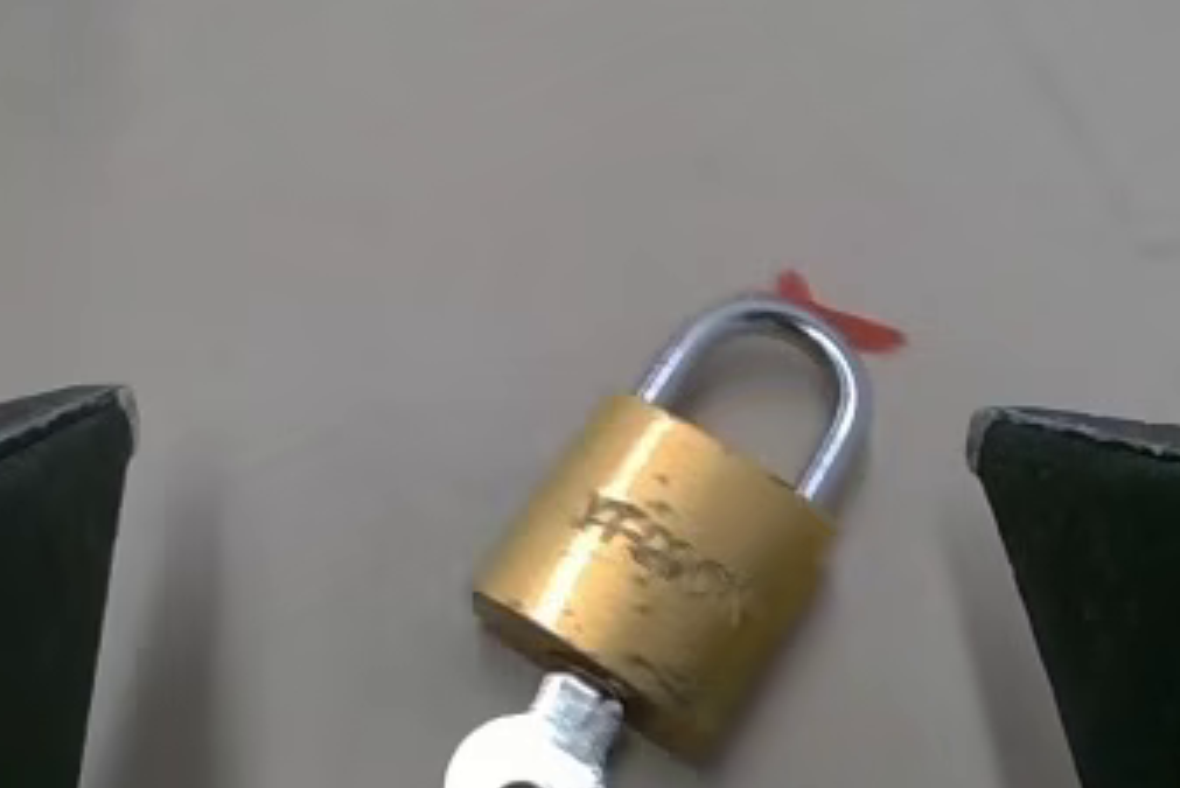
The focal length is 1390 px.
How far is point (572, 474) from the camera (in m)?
0.11
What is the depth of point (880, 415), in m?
0.12
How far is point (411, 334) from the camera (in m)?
0.13
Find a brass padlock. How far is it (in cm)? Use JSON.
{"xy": [656, 569], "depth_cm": 10.7}
